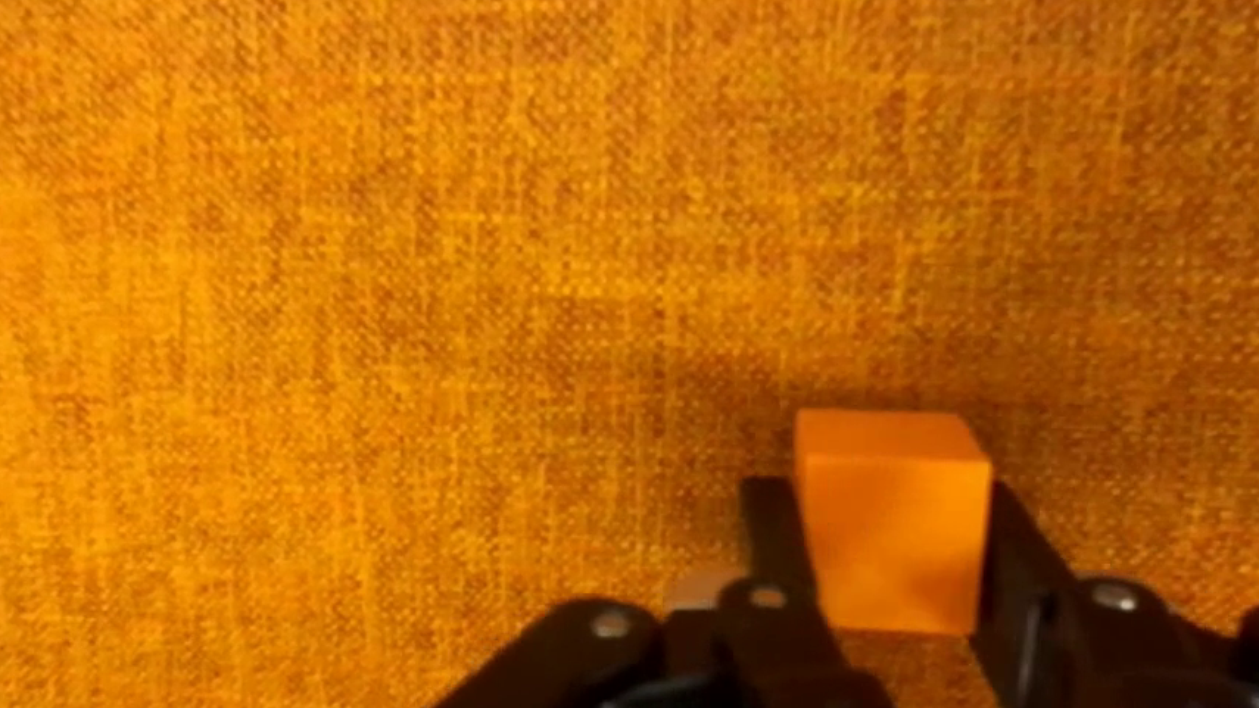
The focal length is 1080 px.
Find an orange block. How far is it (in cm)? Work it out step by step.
Pixel: (896, 535)
Edge pixels: (888, 631), (895, 412)
Size in pixels = √((895 - 888)² + (631 - 412)²) = 219 px
Actual size ≈ 3.1 cm
Distance from the camera = focal length · actual size / size in pixels = 1080 · 3.1 / 219 = 15.3 cm
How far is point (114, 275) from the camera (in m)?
0.181
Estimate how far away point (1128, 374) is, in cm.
15.8
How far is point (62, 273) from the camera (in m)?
0.182
